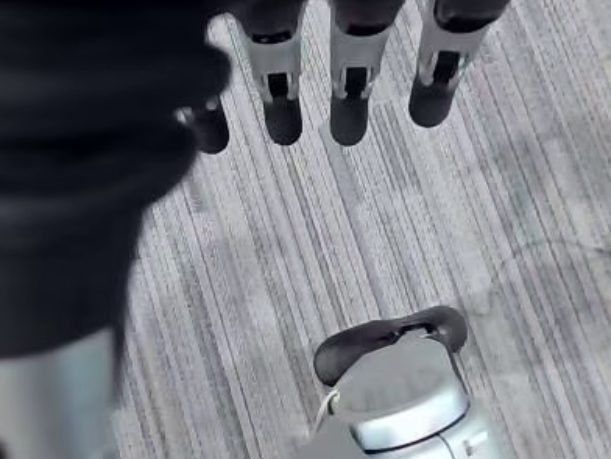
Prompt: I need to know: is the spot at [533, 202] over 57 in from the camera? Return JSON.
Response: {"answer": false}

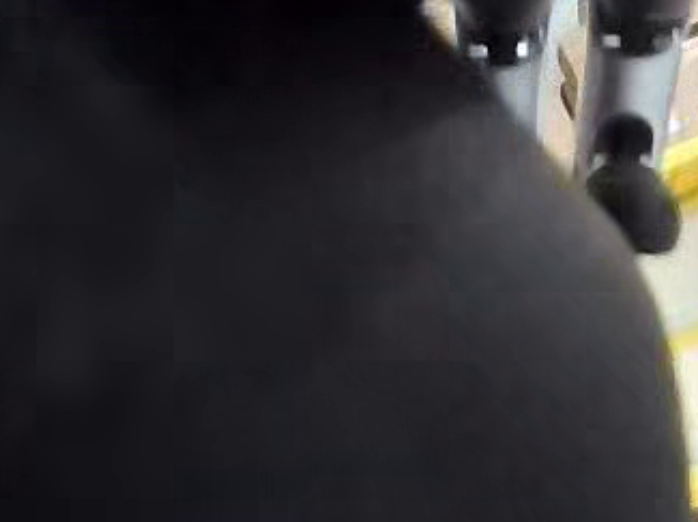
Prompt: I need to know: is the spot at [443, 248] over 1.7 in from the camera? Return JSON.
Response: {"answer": true}

